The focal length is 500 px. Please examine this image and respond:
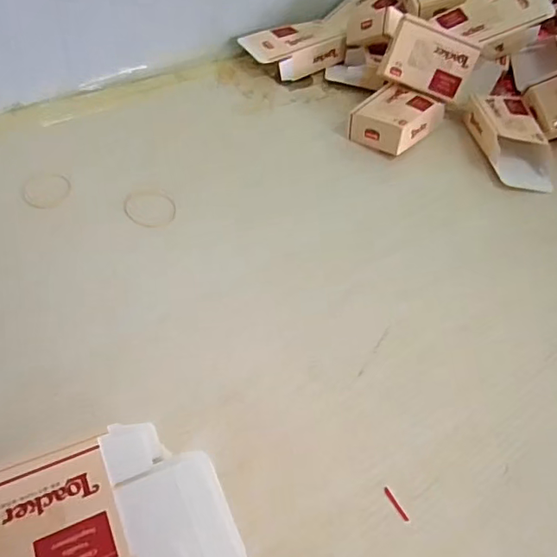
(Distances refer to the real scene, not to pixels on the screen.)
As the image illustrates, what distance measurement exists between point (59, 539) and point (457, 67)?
0.626m

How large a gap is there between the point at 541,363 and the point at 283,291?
225 mm

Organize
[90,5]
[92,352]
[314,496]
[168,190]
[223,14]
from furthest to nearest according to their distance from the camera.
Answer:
1. [223,14]
2. [90,5]
3. [168,190]
4. [92,352]
5. [314,496]

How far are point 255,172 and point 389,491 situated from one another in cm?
34.9

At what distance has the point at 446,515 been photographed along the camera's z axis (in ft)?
1.108

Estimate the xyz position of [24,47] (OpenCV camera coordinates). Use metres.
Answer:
(-0.279, -0.254, 0.551)

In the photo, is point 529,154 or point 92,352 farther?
point 529,154

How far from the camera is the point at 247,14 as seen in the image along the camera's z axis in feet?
2.221

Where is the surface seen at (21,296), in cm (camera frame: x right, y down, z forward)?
(-21.6, 1.5, 41.5)

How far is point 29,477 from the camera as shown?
26.6 cm

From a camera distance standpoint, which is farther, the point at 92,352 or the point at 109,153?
the point at 109,153

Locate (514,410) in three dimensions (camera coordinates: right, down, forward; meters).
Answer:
(0.184, 0.103, 0.395)

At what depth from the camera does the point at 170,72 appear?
2.174ft

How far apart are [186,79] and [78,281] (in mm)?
359

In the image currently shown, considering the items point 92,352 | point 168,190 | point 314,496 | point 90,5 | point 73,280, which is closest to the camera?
point 314,496

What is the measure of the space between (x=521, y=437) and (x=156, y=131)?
1.510 ft

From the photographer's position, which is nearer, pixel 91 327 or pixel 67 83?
pixel 91 327

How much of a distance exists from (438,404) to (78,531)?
27.0cm

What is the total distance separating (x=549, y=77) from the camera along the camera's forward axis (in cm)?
62.7

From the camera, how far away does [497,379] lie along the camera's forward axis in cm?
41.3

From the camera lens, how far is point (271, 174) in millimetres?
554

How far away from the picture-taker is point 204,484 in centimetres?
27.3

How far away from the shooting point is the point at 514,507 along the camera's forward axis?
34.8 centimetres
